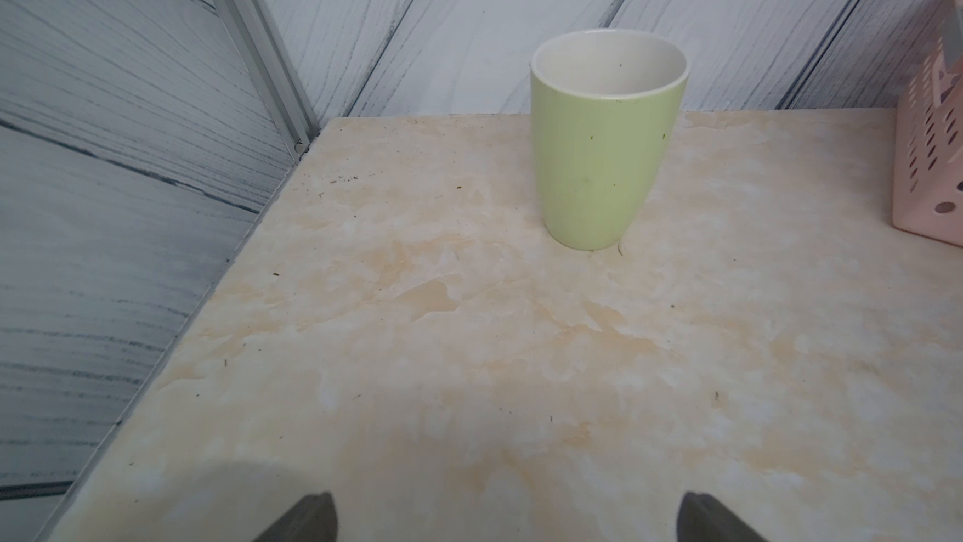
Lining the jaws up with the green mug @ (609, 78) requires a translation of 68 mm to the right and 94 mm up.
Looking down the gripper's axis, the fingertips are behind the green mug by 182 mm.
